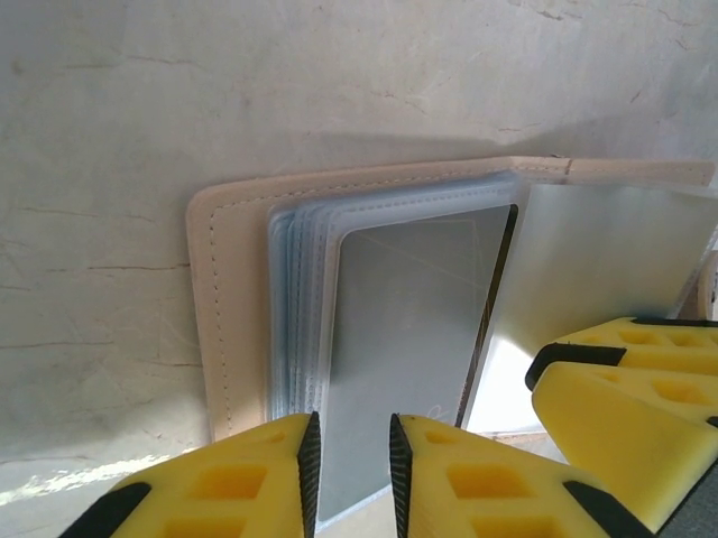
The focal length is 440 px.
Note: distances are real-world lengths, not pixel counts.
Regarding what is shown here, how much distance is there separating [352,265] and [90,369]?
5.4 cm

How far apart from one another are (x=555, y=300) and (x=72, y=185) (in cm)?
13.6

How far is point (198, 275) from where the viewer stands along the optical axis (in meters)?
0.084

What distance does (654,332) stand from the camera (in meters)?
0.130

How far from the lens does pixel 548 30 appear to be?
10.7cm

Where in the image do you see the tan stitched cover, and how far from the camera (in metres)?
[230, 291], 0.089 metres

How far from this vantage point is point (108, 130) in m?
0.066

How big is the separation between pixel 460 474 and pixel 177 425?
0.204 ft

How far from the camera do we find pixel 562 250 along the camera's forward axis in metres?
0.141

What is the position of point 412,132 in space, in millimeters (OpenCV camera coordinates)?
(13, -31, 98)

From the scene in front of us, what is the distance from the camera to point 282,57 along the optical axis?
2.96 inches

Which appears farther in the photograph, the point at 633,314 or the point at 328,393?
the point at 633,314

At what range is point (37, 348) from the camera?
0.241ft

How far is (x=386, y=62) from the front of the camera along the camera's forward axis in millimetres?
87

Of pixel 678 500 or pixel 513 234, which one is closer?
pixel 678 500

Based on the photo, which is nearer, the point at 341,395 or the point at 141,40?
the point at 141,40

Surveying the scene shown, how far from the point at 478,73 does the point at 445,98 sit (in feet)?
0.035

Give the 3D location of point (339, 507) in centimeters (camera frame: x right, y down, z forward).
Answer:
(-0.4, 6.8, 12.6)
